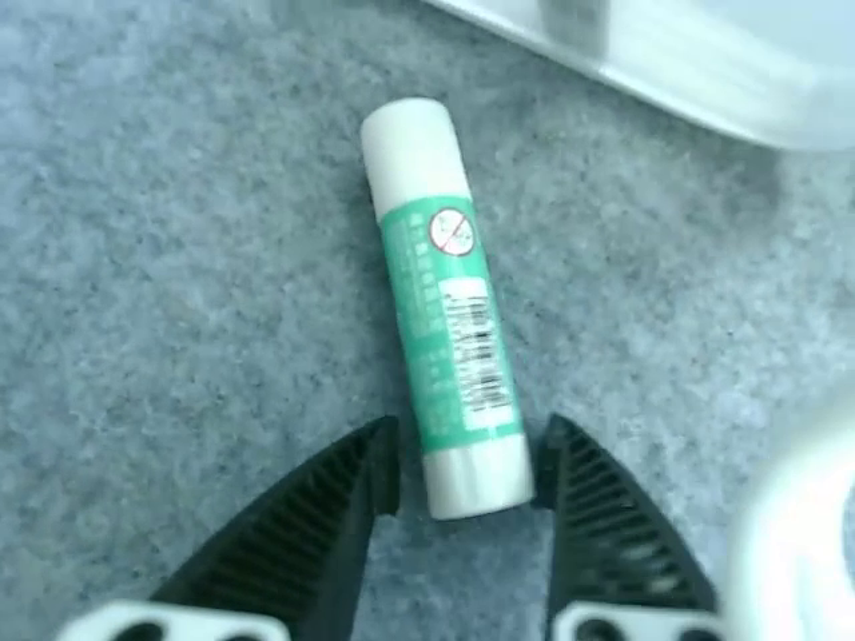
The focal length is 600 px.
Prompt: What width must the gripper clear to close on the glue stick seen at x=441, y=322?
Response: 2.0 cm.

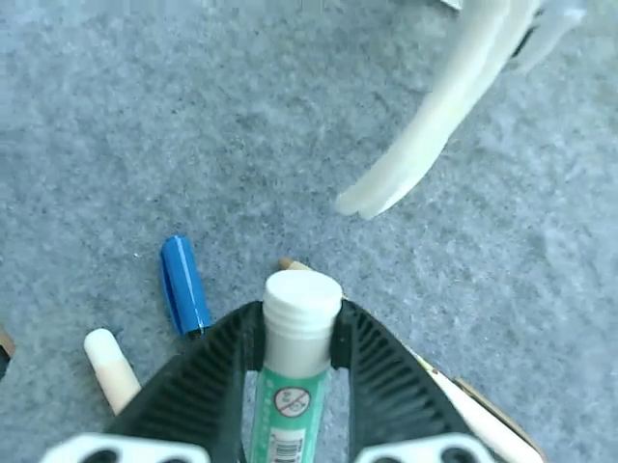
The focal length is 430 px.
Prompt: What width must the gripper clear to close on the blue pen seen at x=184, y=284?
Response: 1.6 cm.

